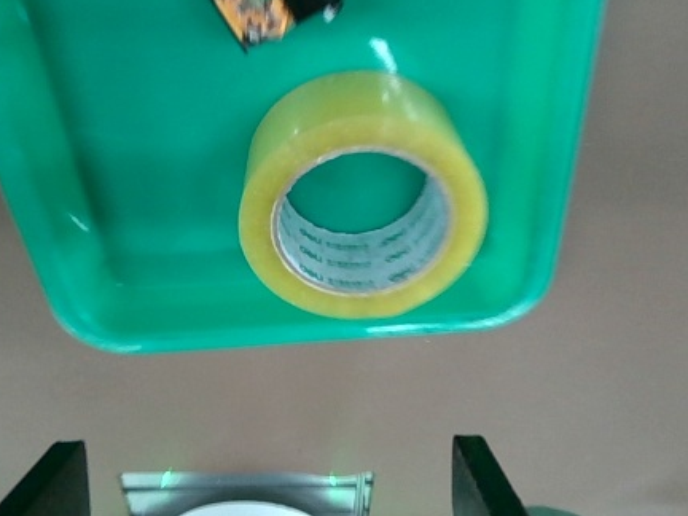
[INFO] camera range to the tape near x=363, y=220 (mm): 334
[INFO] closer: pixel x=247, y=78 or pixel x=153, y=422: pixel x=247, y=78
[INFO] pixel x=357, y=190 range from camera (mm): 322
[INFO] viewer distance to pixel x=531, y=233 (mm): 322
